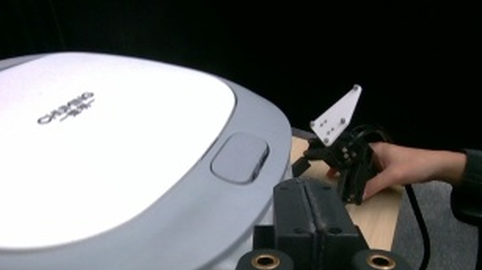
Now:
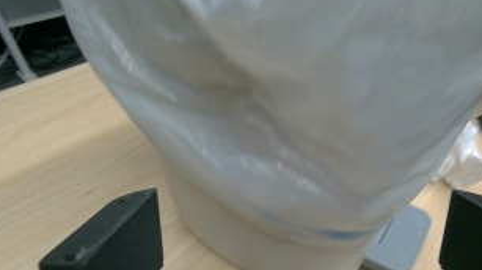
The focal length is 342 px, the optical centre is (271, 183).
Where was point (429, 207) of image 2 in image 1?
out of view
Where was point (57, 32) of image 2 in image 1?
out of view
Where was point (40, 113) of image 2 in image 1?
out of view
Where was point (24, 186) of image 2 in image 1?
out of view
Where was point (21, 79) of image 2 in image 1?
out of view
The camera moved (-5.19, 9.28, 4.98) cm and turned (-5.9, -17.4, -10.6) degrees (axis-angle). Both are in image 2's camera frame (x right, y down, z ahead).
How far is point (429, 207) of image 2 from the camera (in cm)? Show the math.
Same point in image 1: out of view, so can't triangulate
Estimated depth: about 32.1 cm
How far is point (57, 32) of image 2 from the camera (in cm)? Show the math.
Same point in image 1: out of view, so can't triangulate
Estimated depth: about 212.8 cm
